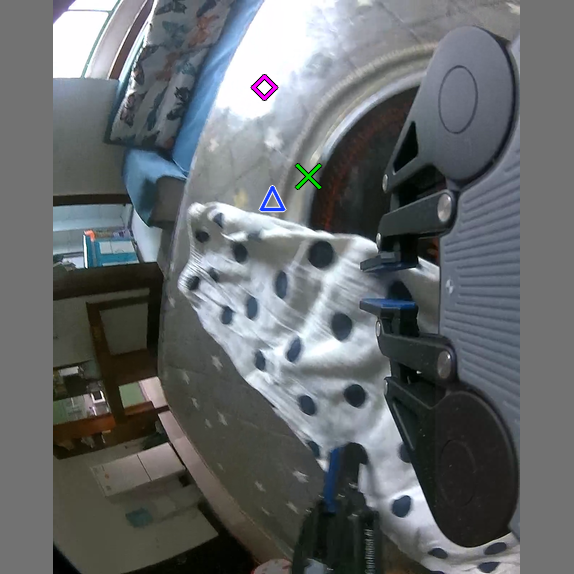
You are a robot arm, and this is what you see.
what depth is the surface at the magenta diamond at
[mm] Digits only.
271
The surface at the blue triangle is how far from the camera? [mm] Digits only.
280
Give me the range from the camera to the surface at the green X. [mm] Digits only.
244
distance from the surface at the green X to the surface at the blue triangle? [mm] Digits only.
54
